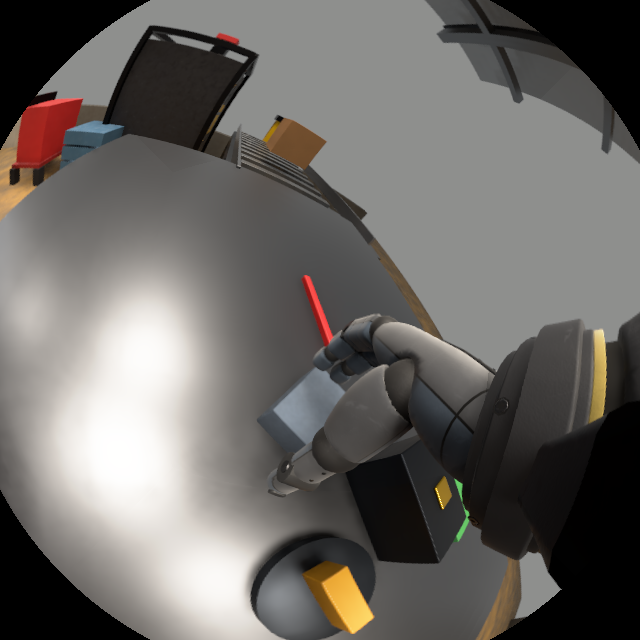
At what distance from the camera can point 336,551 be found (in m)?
0.116

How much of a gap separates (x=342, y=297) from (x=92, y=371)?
415 mm

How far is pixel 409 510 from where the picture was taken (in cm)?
13.4

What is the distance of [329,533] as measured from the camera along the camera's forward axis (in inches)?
5.56

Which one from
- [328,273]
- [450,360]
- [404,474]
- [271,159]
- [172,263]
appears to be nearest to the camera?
[450,360]

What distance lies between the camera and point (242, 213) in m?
0.405

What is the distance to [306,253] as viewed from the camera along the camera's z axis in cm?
46.2

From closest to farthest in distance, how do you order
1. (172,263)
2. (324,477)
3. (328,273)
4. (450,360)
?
(450,360)
(324,477)
(172,263)
(328,273)

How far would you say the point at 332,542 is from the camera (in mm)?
123

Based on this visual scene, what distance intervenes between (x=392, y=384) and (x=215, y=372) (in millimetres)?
177

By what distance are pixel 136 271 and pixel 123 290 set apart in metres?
0.033

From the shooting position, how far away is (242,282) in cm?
28.7

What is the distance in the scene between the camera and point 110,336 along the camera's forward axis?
133 mm

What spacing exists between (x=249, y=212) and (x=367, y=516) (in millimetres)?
559

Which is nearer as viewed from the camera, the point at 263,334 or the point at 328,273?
the point at 263,334

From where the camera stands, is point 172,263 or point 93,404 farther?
point 172,263

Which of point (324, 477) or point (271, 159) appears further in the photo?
point (271, 159)

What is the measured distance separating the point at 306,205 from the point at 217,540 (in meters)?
0.854

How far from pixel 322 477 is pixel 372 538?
19.3cm

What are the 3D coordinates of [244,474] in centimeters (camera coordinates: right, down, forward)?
(-6.4, 13.1, 14.5)

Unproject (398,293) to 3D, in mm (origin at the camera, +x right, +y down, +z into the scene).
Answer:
(270, -91, 714)

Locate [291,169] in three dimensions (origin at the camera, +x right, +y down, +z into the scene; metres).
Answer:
(-0.232, -1.227, 1.478)

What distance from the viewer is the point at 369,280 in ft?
1.978
